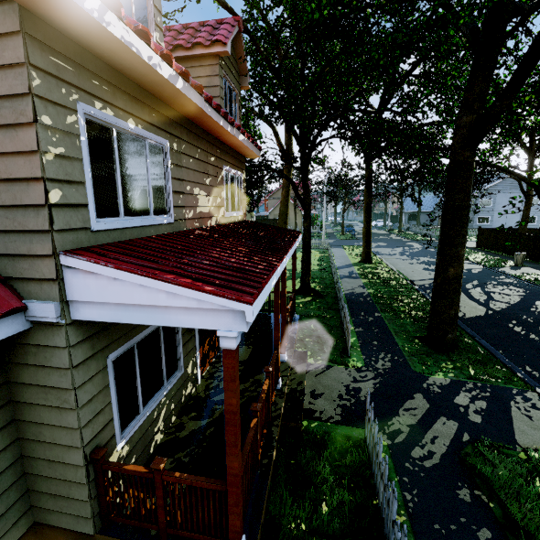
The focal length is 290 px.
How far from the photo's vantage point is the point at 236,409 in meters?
3.00

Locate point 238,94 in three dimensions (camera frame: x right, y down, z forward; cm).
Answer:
(-101, -552, 908)

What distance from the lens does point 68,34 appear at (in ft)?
9.47

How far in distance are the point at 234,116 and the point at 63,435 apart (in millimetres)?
8784

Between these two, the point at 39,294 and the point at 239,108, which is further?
the point at 239,108

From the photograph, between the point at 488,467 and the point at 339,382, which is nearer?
the point at 488,467

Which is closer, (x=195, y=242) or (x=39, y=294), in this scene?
(x=39, y=294)

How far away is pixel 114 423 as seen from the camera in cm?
389

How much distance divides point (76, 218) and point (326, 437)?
18.0ft

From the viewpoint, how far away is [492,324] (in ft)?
38.6

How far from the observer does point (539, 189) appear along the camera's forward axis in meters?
17.5

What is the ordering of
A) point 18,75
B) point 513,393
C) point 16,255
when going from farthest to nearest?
point 513,393 → point 16,255 → point 18,75

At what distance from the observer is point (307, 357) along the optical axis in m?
8.76

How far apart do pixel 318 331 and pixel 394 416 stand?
4.36 metres

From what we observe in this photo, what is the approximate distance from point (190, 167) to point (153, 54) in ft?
7.78

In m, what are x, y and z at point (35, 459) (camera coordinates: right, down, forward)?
(-2.88, 2.31, 3.55)

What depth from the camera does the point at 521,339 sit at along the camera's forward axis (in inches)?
413

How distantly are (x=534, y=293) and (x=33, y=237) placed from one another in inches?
826

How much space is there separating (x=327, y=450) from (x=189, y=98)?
655cm

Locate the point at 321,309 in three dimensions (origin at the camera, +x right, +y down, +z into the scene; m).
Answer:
(2.20, 1.70, 12.72)

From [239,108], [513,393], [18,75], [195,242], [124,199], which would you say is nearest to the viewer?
[18,75]

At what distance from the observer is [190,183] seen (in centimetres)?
595

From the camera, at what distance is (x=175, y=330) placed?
5.59 metres
